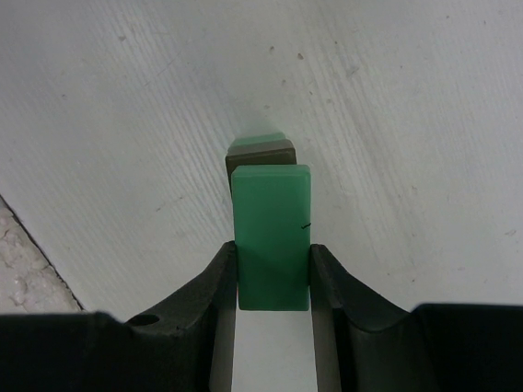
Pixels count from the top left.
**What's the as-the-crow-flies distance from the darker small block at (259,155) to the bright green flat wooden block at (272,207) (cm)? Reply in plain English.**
The distance of the darker small block at (259,155) from the bright green flat wooden block at (272,207) is about 2.4 centimetres.

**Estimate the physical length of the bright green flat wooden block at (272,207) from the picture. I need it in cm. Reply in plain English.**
Lengthwise, the bright green flat wooden block at (272,207) comes in at around 5.9 centimetres.

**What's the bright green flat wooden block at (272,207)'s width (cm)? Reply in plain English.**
The bright green flat wooden block at (272,207) is approximately 2.9 centimetres in width.

